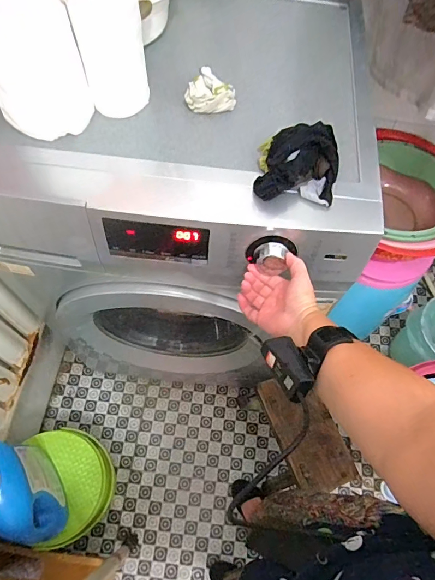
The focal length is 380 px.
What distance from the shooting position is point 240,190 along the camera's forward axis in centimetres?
51.6

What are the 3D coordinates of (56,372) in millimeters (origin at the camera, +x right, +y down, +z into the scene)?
(-531, 275, 1240)

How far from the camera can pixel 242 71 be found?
62.0 cm

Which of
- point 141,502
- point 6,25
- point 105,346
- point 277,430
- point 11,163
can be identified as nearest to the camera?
point 6,25

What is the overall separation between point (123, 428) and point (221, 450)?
1.048 feet

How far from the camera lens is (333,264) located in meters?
0.534

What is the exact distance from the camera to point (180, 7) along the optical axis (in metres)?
0.679

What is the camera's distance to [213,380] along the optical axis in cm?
125.7

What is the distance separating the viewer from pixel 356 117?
588 millimetres

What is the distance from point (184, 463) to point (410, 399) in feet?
3.265

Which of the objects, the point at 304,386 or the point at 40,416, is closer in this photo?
the point at 304,386

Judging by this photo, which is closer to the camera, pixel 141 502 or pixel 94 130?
pixel 94 130

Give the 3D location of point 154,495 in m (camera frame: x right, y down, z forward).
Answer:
(-0.190, 0.618, 1.097)

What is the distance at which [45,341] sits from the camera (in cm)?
111.5

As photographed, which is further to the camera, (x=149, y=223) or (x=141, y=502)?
(x=141, y=502)

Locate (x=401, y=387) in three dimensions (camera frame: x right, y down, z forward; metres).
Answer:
(0.152, 0.081, 0.305)

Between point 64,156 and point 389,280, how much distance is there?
32.76 inches

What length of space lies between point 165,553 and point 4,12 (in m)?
1.208

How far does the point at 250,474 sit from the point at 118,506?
1.316ft

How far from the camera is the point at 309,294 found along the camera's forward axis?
461mm

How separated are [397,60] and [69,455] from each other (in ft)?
3.659

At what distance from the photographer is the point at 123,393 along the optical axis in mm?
1229

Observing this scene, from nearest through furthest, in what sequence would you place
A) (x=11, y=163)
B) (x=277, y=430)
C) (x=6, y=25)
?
(x=6, y=25) < (x=11, y=163) < (x=277, y=430)
